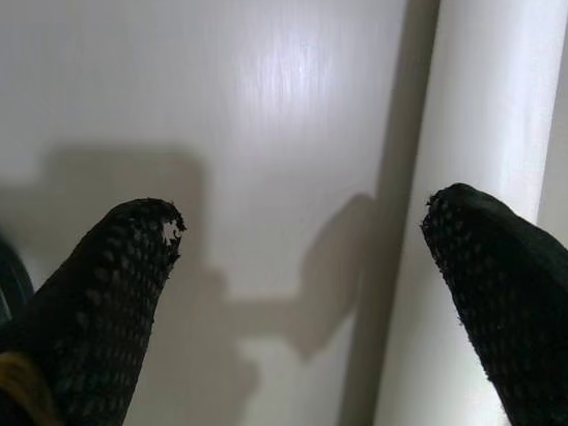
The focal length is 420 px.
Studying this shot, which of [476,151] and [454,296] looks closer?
[454,296]

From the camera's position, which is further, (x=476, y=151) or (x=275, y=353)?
(x=275, y=353)

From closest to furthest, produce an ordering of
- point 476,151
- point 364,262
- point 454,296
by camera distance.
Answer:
point 454,296 → point 476,151 → point 364,262

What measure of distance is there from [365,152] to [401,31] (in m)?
0.042

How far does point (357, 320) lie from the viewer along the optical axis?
6.20 inches

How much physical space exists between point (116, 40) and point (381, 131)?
9.1 cm

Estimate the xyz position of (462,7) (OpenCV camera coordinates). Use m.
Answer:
(0.053, -0.061, 0.124)

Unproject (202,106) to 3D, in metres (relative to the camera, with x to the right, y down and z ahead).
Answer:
(-0.027, -0.035, 0.134)

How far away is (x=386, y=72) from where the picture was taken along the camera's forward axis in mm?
141

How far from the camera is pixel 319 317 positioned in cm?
15.5

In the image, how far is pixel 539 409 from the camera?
0.067 m

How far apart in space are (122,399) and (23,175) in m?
0.092

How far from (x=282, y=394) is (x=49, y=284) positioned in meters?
0.115

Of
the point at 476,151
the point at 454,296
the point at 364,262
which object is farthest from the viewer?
the point at 364,262

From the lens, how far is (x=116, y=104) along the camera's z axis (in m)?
0.129

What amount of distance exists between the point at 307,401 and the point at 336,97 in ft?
0.368

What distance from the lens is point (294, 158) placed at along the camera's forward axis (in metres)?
0.141

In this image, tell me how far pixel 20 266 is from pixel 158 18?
0.299ft

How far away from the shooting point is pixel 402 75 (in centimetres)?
14.2

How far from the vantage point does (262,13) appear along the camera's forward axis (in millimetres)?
131

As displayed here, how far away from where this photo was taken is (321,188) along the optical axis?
0.145 metres

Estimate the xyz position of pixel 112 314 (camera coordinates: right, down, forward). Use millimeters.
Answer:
(-28, 16, 67)

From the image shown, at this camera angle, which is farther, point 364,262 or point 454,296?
point 364,262
